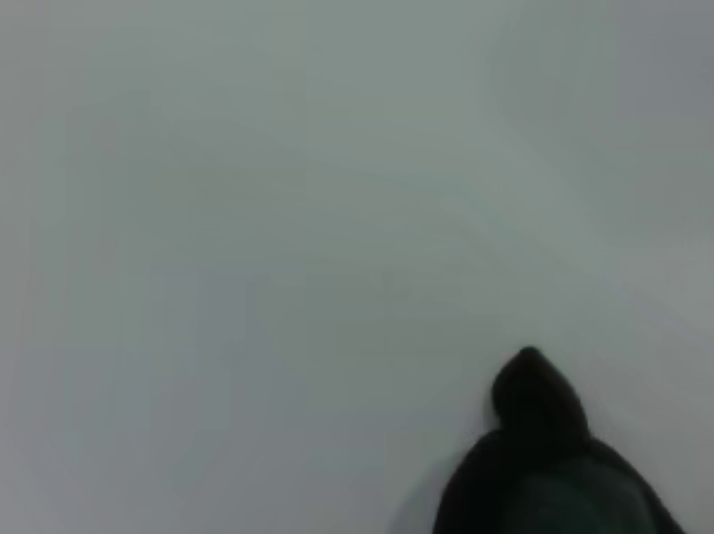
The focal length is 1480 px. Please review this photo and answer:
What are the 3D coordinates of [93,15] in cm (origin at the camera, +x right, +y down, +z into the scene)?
(-5.3, -5.1, 29.8)

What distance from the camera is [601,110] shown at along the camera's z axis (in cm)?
29.0

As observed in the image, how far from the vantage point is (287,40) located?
0.972 feet

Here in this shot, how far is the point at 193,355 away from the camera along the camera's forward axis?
0.852 feet

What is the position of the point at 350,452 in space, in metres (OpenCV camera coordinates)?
(-0.001, 0.032, 0.251)

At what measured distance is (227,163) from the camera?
0.921 ft

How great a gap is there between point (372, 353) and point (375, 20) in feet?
0.248

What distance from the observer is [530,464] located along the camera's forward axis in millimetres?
243

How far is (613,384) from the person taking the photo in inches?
10.22

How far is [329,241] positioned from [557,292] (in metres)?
0.042

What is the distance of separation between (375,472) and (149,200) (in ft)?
0.224

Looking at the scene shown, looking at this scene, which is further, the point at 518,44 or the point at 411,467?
the point at 518,44

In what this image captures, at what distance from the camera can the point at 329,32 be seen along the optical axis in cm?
29.7

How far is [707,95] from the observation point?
0.292 m

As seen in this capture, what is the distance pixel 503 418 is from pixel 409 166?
0.055 m

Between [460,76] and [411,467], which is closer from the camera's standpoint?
[411,467]

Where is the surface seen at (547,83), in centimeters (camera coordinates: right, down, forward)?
(3.7, -3.6, 29.2)

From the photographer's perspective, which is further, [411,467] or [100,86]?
[100,86]

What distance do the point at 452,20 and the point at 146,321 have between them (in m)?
0.091

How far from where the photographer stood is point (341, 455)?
25.1cm
